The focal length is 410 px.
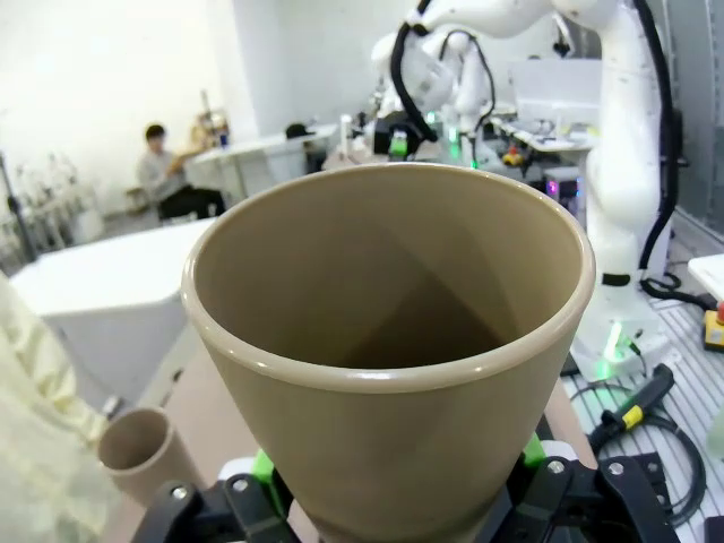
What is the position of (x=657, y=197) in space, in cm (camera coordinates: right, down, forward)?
(44.9, -12.3, 50.5)

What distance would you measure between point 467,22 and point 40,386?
986 mm

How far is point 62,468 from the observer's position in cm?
49.4

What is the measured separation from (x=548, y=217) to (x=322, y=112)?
489.3cm

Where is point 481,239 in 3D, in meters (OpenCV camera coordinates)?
(0.032, -0.011, 0.107)

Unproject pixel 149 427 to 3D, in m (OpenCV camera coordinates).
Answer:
(-0.212, 0.148, 0.356)

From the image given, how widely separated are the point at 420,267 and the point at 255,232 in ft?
0.162

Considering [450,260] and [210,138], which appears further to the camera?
[210,138]

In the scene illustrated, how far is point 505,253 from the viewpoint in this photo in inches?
4.03

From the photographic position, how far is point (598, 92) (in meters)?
1.653

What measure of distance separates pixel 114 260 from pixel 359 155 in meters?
1.194

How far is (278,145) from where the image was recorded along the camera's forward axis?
9.354 feet

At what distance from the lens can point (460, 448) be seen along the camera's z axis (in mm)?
66

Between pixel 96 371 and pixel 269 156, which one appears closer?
pixel 96 371

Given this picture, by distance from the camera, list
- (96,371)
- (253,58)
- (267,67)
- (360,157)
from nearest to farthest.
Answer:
(96,371) < (360,157) < (253,58) < (267,67)

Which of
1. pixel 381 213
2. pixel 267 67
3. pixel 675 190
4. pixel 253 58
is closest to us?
pixel 381 213

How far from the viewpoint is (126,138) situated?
4292mm

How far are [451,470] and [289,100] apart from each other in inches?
190.95

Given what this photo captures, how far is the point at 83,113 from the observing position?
405.3 cm

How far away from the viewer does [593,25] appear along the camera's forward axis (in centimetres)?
47.2

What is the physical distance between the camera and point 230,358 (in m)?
0.061

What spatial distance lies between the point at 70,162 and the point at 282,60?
304.7 centimetres
